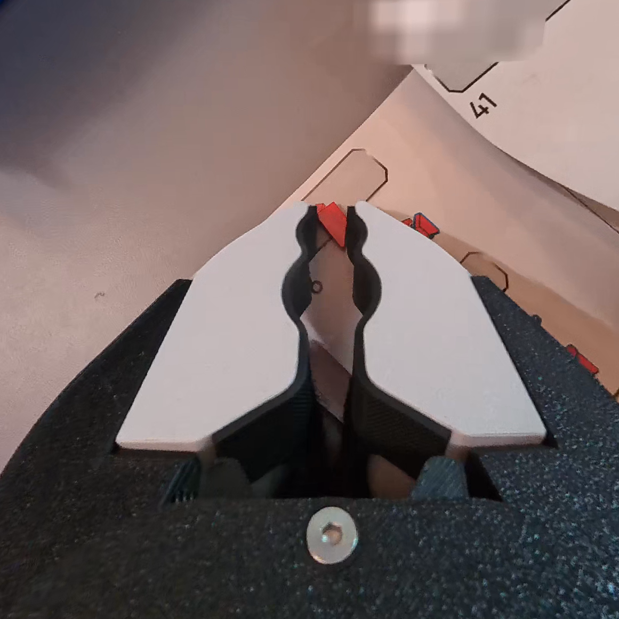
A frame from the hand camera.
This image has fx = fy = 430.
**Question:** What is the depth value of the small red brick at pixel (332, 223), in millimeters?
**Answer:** 145

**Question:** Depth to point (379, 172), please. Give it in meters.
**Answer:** 0.144

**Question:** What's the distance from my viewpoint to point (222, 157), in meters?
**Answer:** 0.149

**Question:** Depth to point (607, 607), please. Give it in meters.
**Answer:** 0.048

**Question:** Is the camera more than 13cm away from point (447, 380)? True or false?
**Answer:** False

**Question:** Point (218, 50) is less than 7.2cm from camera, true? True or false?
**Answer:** False

